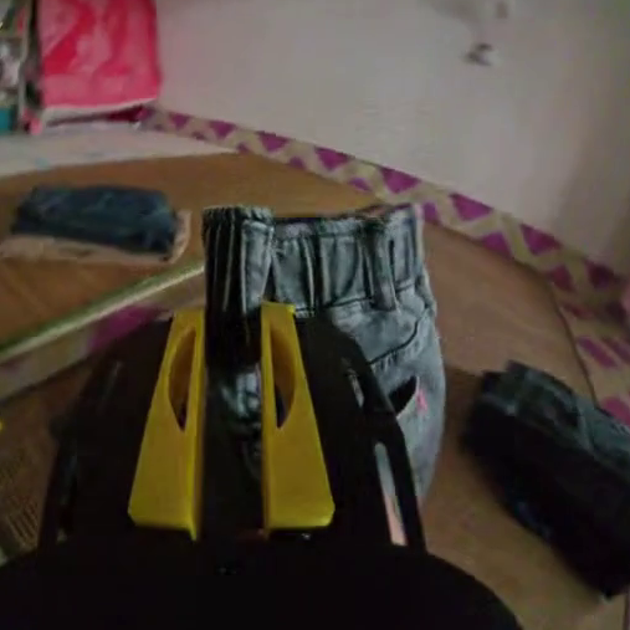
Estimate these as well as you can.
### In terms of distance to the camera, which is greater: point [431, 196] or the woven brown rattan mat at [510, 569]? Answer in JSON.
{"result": "point [431, 196]"}

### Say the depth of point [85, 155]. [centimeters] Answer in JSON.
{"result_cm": 129.3}

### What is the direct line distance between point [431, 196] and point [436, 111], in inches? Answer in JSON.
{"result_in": 18.0}

